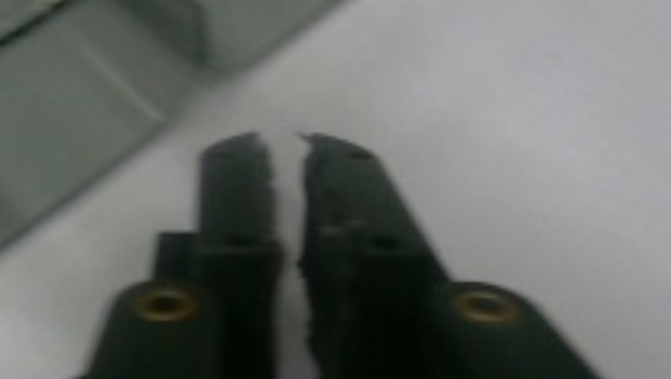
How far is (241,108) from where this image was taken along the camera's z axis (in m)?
0.136

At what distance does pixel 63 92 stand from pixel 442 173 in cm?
7.0

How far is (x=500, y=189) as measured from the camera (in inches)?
5.32

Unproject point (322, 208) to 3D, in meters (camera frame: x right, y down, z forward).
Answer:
(-0.002, 0.002, 0.087)

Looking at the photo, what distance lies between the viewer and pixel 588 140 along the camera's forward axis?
0.143 meters

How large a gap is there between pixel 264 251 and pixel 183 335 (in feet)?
0.046

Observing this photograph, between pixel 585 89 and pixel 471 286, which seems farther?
pixel 585 89

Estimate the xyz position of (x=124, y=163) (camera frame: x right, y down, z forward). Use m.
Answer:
(-0.039, -0.005, 0.126)

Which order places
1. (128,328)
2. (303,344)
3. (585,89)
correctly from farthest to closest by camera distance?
(585,89) → (303,344) → (128,328)

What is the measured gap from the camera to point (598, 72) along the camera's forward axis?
152 millimetres

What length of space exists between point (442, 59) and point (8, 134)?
8.8 centimetres

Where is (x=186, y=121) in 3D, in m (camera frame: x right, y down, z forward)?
(-0.029, -0.013, 0.132)

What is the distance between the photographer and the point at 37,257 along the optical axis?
0.115 m

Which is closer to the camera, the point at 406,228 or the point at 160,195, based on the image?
the point at 406,228

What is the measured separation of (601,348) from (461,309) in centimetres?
5.9

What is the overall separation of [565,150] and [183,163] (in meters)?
0.072

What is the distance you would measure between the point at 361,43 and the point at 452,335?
90 mm

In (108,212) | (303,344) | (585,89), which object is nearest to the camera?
(303,344)

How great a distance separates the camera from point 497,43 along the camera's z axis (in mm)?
153

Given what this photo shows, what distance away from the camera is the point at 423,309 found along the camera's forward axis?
0.247 ft

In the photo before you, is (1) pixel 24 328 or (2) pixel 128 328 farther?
(1) pixel 24 328

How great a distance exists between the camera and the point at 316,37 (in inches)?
5.79

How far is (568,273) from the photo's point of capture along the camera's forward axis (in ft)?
0.423
